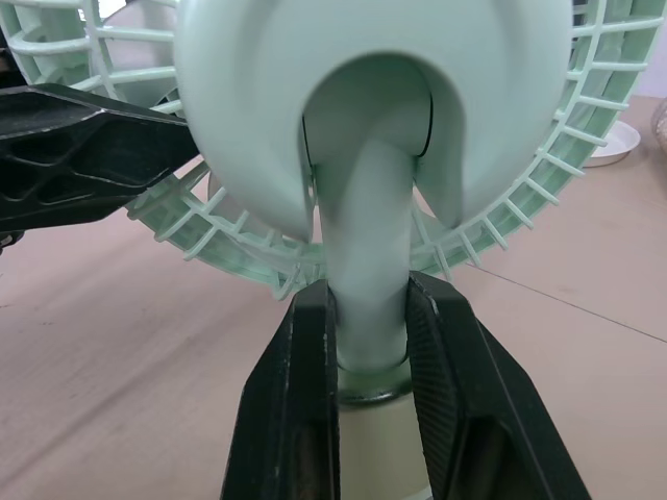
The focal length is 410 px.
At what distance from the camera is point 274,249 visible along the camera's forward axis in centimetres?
10.6

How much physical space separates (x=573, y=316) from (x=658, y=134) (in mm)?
225

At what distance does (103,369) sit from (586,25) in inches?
10.67

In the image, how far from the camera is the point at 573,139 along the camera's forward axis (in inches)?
4.09

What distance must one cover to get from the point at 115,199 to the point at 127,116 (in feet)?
0.06

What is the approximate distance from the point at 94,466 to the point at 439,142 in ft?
0.72

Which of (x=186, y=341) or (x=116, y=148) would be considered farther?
(x=186, y=341)

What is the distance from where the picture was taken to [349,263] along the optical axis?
80mm

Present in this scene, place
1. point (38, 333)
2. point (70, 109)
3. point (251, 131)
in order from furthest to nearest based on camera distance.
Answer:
point (38, 333), point (70, 109), point (251, 131)

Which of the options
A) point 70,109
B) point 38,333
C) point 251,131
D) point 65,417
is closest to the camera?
point 251,131

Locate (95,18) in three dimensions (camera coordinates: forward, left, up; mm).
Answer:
(80, 46, 46)

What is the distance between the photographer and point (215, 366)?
9.14 inches

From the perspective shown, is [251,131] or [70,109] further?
[70,109]

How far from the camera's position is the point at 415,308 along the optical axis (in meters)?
0.08

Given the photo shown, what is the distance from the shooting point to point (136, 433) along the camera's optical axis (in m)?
0.20

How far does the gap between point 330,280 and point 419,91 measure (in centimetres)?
4.2

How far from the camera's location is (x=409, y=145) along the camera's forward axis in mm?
67

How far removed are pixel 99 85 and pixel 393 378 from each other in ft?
0.30

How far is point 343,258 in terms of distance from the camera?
0.264 feet

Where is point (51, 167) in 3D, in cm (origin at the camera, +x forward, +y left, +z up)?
(7.9, 5.4, 1.7)

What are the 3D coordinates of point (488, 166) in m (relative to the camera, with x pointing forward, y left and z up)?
(0.060, -0.023, 0.013)

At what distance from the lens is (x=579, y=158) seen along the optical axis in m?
0.10

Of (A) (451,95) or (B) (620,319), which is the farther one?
(B) (620,319)
